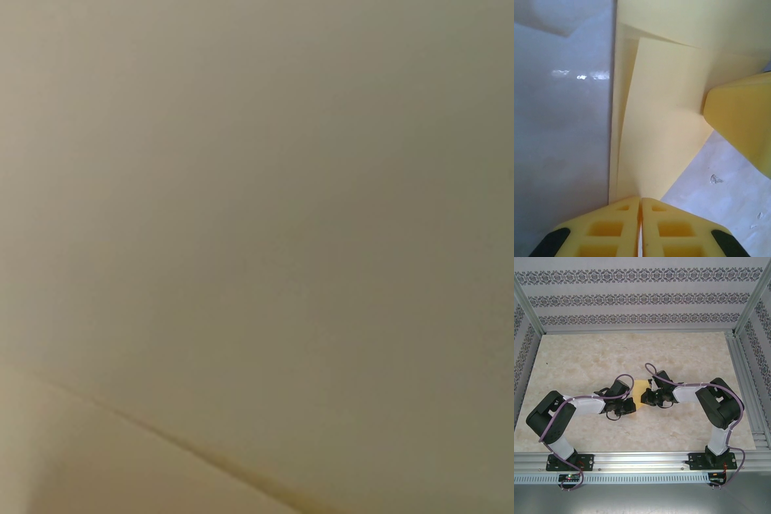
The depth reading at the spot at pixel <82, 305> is 80 millimeters.
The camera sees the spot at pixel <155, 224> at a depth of 75 millimeters.
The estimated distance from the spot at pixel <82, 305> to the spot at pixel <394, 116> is 29 millimeters.
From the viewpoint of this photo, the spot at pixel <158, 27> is 71 millimeters away.
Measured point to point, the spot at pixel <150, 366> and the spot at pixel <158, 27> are 25 millimeters apart.
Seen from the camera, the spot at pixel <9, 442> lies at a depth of 88 millimeters.
